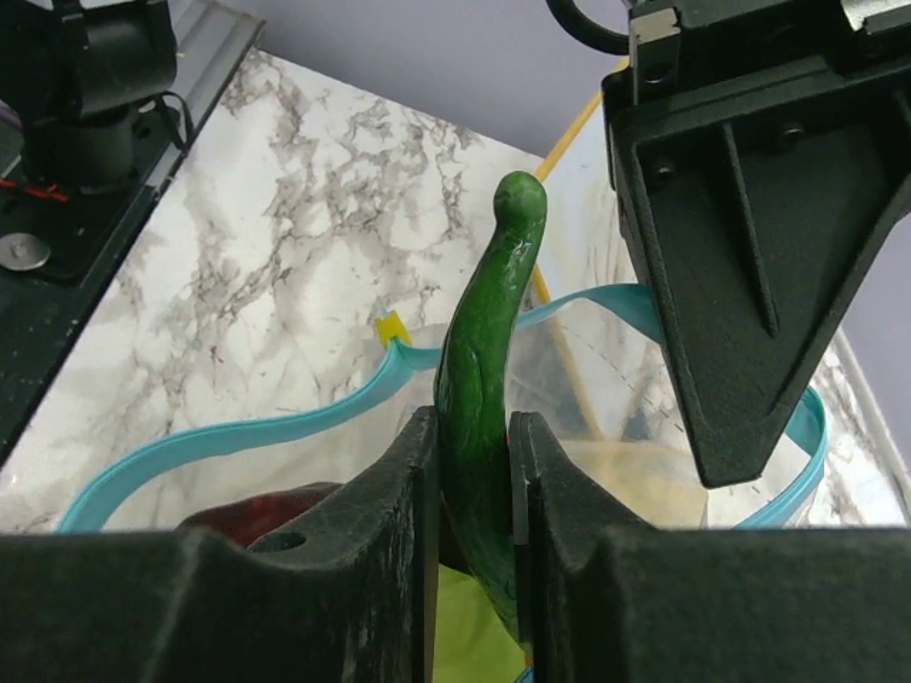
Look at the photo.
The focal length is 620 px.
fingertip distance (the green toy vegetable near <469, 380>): 27 millimetres
